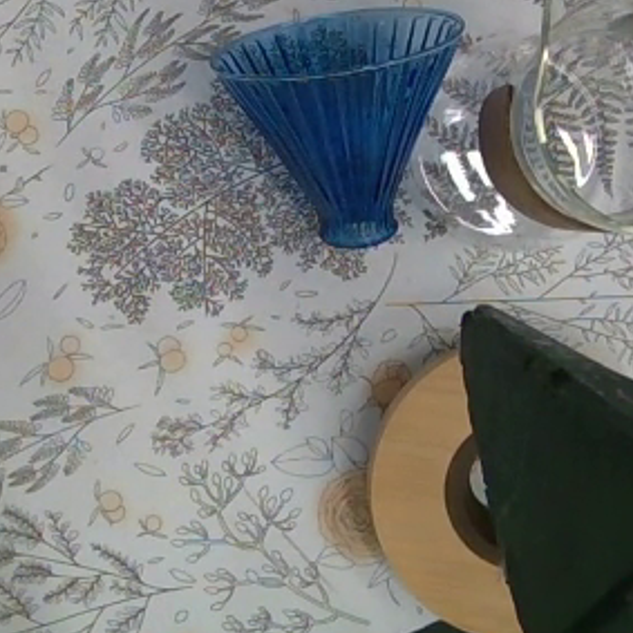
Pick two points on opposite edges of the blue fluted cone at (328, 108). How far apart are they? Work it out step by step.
True size ≈ 7.6 cm
Edge pixels: (215, 71), (414, 137)
Size in the image = sqrt((414 - 215)^2 + (137 - 71)^2) = 210 px
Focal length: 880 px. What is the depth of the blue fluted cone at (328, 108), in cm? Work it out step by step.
Depth = focal length * true size / size in the image = 880 * 7.6 / 210 = 31.8 cm
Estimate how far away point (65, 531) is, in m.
0.371
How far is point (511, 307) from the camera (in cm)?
36.9
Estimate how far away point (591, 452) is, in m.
0.097
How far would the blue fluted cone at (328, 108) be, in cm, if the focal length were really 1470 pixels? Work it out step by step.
Depth = focal length * true size / size in the image = 1470 * 7.6 / 210 = 53.2 cm
